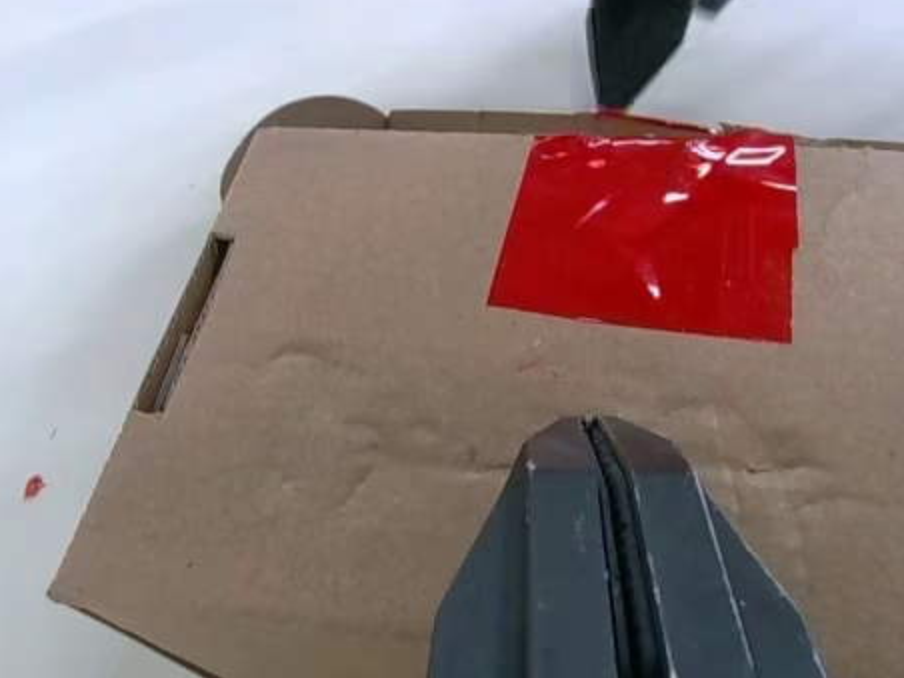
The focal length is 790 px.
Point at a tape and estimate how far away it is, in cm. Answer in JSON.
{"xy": [659, 233], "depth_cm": 12.0}
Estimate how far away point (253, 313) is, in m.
0.12
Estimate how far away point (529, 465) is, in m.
0.08
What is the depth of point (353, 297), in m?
0.12
